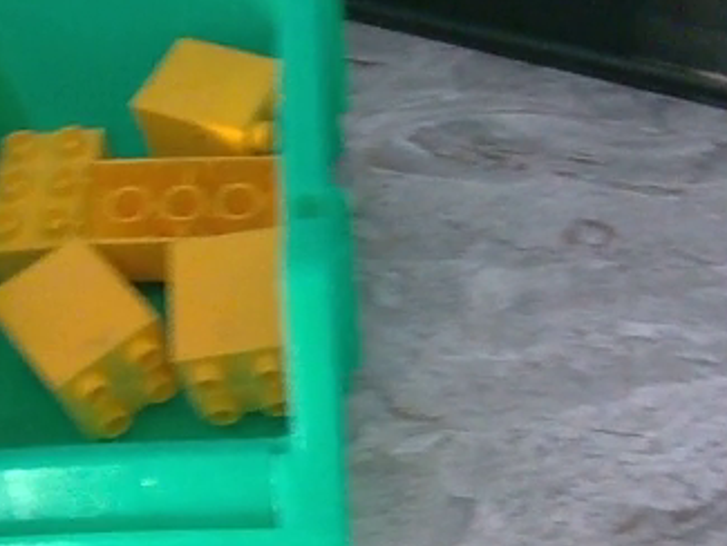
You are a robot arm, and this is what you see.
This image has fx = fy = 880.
Planning a pinch grasp: is the yellow lego at (74, 318) narrower than the 3in finger gap?
A) Yes
B) No
A

Depth reading at the yellow lego at (74, 318)?
A) 4.7in
B) 8.9in
C) 2.5in
B

Could you tell me how long the yellow lego at (74, 318) is in the real world?
A) 1.9in
B) 6.5in
C) 1.0in
D) 3.5in
A

Let me know the depth of the green container at (25, 12).
A) 4.9in
B) 22.0in
C) 10.4in
C

